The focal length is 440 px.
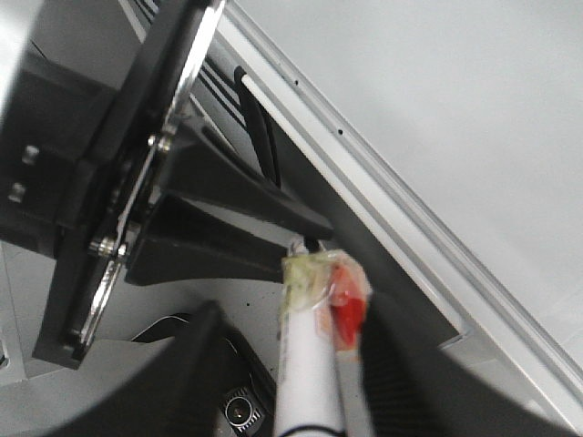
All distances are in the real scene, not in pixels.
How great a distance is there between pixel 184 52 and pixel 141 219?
5.9cm

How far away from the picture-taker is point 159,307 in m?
1.11

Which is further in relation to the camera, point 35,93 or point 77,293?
point 77,293

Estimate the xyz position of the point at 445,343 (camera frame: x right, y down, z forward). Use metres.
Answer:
(0.125, 0.112, 0.373)

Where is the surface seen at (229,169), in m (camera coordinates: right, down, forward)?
(-0.022, -0.013, 0.151)

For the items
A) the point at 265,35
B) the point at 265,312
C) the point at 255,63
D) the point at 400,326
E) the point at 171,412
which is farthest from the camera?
the point at 265,312

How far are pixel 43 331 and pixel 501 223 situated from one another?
0.19 m

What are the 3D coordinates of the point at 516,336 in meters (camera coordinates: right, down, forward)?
(0.129, 0.074, 0.262)

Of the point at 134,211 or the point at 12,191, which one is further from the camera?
the point at 134,211

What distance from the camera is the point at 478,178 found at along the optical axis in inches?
7.79

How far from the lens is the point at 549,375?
0.25m

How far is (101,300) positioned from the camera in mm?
173

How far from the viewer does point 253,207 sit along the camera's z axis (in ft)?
0.52

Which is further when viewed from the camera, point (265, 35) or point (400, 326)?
point (265, 35)

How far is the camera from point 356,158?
0.909 ft

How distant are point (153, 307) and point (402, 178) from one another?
0.99 m

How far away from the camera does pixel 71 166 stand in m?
0.13

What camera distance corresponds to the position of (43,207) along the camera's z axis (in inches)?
5.14

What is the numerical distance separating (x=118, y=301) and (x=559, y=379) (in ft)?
3.49

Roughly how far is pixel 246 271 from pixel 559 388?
202mm

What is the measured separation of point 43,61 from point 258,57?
235mm

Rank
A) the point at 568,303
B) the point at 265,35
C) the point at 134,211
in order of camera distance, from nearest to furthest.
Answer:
the point at 134,211 → the point at 568,303 → the point at 265,35

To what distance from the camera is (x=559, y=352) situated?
213 millimetres
